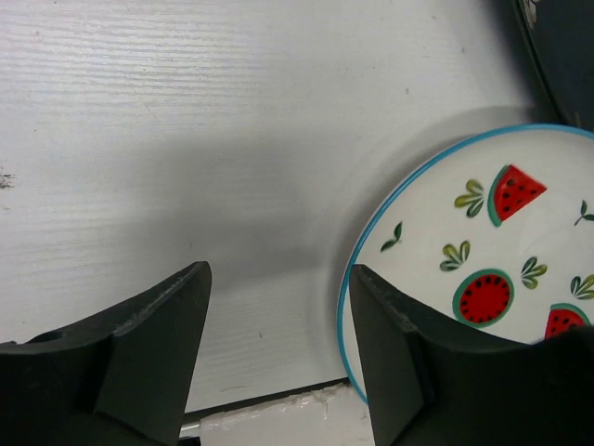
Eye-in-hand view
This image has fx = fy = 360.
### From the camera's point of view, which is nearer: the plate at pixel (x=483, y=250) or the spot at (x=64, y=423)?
That's the spot at (x=64, y=423).

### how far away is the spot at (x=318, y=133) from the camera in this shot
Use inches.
About 7.2 in.

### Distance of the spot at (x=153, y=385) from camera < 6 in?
yes

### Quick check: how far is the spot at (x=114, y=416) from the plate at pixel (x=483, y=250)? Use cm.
That's roughly 22.2 cm.

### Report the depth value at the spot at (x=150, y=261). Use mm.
176 mm or so.

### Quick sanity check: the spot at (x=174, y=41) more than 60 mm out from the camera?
yes

